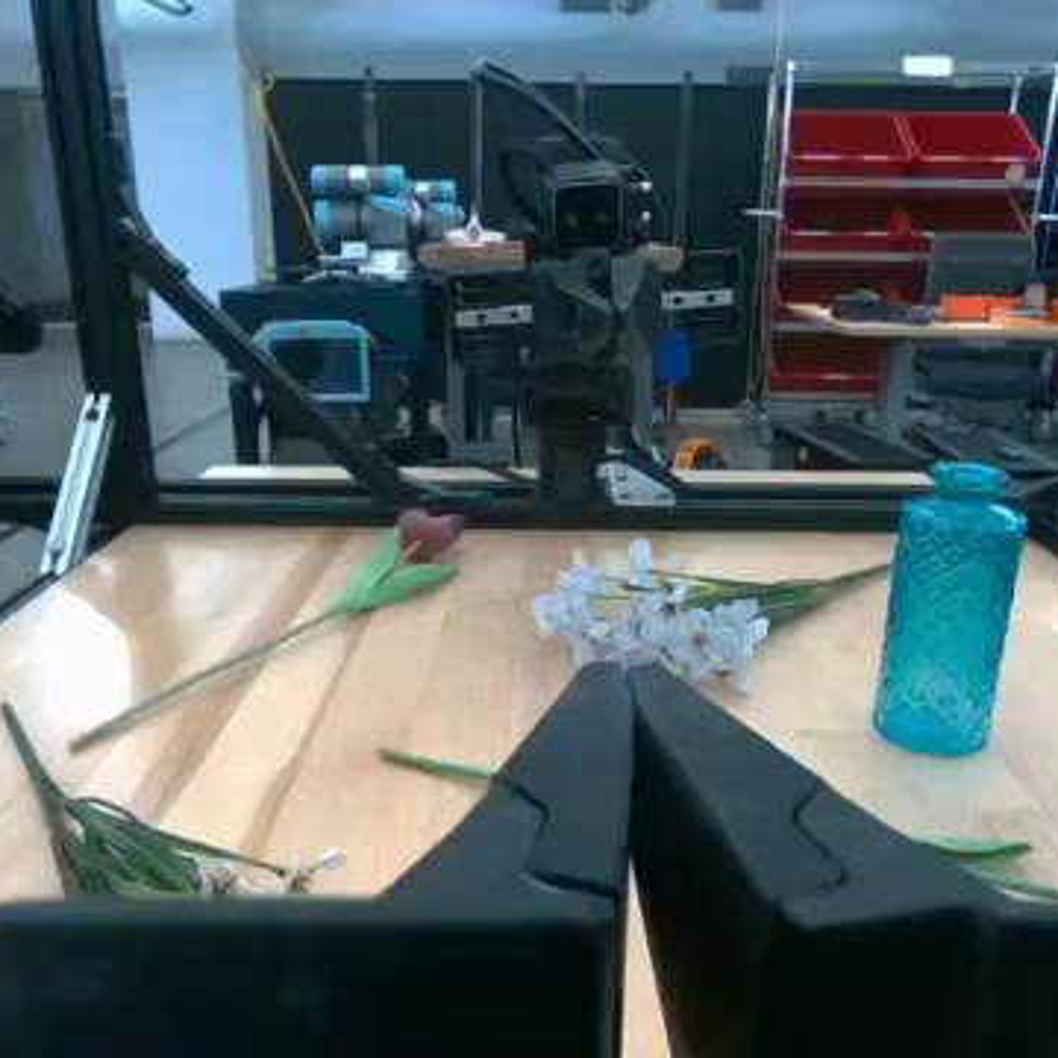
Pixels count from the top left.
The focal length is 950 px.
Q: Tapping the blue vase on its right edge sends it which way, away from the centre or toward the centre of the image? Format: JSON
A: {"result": "toward the centre"}
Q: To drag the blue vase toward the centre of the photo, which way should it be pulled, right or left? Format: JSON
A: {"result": "left"}
